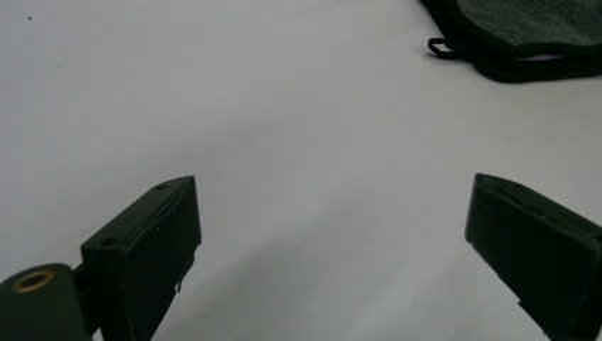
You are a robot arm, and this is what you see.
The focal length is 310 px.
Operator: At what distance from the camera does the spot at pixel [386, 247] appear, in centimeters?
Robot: Maybe 14.8 centimeters.
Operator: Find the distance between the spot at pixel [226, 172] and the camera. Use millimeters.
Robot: 163 millimeters or so.
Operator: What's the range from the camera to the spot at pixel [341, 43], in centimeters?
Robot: That's 24.9 centimeters.
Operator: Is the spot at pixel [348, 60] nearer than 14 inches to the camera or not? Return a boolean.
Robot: True
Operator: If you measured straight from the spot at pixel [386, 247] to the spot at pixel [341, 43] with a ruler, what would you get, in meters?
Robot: Around 0.173 meters.
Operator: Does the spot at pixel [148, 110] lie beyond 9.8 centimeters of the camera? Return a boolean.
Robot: True
